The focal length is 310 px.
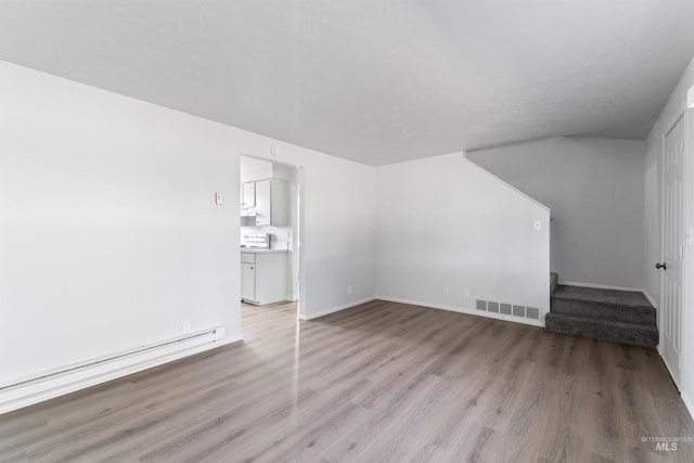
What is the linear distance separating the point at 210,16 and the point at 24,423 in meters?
2.82

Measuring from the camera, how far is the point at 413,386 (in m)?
2.58

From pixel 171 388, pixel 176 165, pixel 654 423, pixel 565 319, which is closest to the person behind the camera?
pixel 654 423

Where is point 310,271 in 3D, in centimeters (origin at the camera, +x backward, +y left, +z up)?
(-457, 53, -58)

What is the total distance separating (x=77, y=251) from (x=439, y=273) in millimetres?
4478

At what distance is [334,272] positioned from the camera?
4953 mm

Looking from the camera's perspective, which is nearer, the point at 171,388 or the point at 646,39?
the point at 646,39

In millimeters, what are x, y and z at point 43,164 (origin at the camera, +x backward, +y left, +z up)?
(-2348, 2271, 504)

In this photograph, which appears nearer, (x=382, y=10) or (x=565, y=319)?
(x=382, y=10)

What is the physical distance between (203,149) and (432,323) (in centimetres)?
354

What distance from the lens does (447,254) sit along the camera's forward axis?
4984 mm

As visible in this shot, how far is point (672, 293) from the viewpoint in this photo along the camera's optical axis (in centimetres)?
275

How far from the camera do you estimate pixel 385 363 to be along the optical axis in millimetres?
3008

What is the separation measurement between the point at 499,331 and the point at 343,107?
326 cm

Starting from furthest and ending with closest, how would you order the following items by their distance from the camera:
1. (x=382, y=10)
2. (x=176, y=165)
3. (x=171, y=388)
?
(x=176, y=165), (x=171, y=388), (x=382, y=10)

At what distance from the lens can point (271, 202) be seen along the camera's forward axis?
18.5 feet

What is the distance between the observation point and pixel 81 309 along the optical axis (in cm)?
252

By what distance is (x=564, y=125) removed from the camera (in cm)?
358

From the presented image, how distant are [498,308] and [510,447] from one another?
2.93 meters

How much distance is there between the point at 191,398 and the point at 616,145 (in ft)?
20.6

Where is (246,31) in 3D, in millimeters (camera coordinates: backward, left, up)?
(-1859, 595, 1184)

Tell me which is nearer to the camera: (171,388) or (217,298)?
(171,388)

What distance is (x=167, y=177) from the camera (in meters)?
3.01
